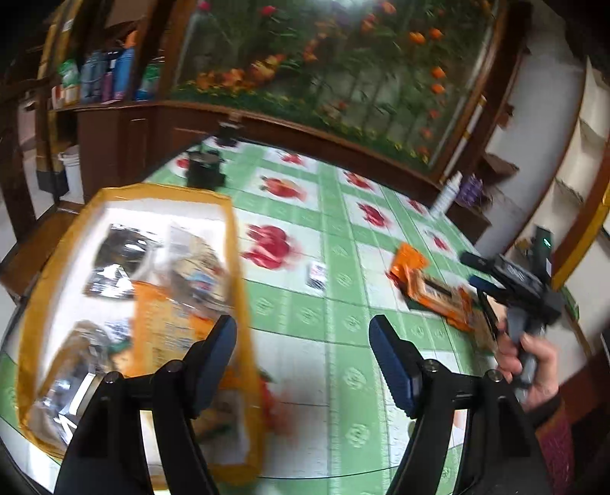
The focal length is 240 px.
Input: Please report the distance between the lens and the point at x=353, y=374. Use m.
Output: The camera is 0.206 metres from the point at x=353, y=374.
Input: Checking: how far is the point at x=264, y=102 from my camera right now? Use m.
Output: Roughly 1.101 metres from the viewpoint.
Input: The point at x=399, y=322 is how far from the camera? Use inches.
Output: Roughly 11.0 inches from the viewpoint.
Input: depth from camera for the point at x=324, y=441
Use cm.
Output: Maybe 14.8 centimetres.
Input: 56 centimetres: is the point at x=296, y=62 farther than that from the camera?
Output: Yes.
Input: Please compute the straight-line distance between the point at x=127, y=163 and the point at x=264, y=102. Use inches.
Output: approx 36.1 inches
